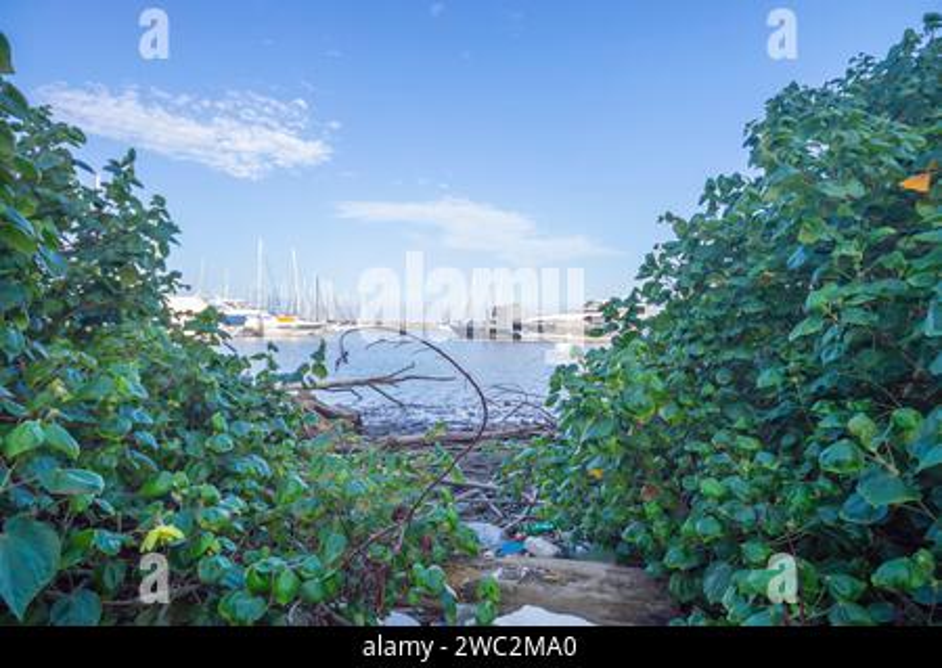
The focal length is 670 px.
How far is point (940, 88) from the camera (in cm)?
401.4
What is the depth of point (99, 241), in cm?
383.1
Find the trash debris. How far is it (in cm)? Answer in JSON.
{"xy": [539, 618], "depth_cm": 303.3}
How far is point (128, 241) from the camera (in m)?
3.813
